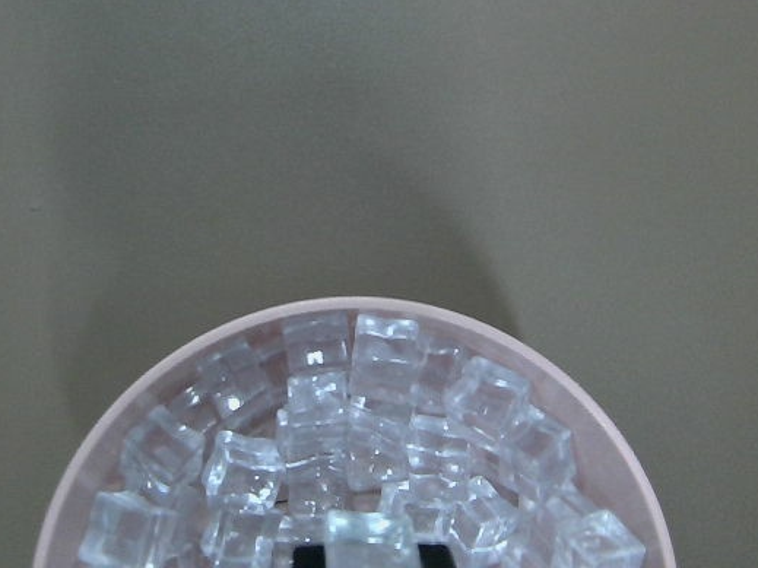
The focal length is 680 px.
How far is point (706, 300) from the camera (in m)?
0.304
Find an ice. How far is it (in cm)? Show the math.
Position in the image: (362, 539)
Opposite edges: (326, 538), (414, 538)
Span in pixels = 414 − 326 = 88 px
True span ≈ 1.8 cm
Depth = focal length × true span ÷ span in pixels = 680 × 1.8 ÷ 88 = 13.9 cm
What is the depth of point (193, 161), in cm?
30.3
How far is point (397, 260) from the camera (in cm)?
30.4
